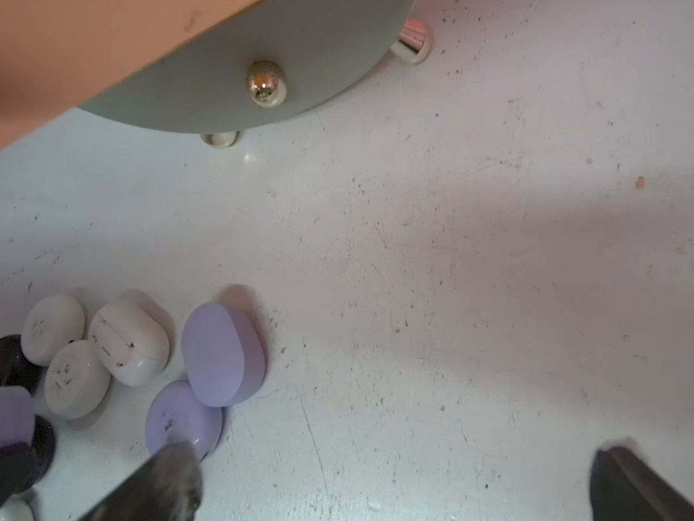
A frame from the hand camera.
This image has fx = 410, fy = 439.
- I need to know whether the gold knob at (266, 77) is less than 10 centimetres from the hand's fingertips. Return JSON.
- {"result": false}
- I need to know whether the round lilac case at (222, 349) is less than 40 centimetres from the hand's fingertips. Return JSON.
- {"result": true}
